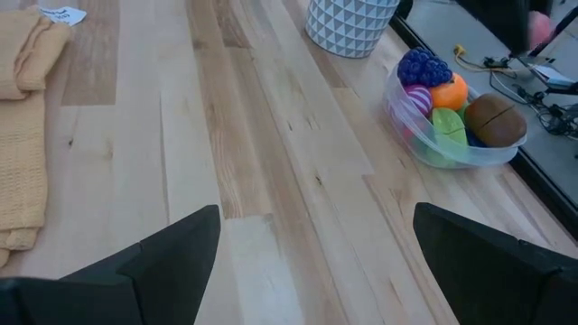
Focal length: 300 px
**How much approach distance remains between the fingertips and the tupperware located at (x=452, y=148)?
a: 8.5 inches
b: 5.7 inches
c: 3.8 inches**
a: 8.5 inches

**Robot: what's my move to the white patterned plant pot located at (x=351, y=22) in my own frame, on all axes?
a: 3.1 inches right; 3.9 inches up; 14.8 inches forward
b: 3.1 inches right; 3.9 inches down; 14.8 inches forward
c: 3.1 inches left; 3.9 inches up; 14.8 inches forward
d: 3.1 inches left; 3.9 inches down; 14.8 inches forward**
a: 3.1 inches right; 3.9 inches up; 14.8 inches forward

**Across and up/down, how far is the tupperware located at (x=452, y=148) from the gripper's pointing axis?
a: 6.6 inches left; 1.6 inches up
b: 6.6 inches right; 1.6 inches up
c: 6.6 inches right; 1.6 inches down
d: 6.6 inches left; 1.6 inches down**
c: 6.6 inches right; 1.6 inches down

